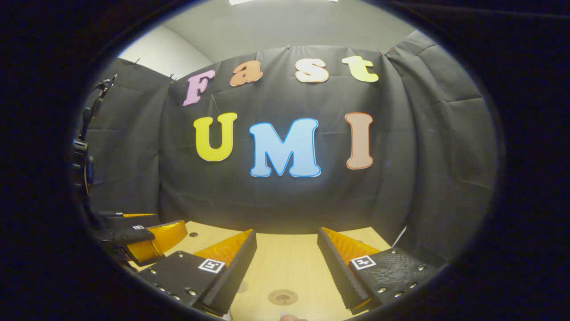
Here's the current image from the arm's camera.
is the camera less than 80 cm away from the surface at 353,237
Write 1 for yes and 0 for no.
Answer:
1
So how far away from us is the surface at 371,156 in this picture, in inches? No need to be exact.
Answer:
About 24 in.
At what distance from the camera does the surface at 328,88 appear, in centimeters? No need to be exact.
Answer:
About 59 cm.
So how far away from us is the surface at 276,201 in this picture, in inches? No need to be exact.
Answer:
About 28 in.
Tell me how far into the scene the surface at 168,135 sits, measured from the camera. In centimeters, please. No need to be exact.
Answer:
About 75 cm.
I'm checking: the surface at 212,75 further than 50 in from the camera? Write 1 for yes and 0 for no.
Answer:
0
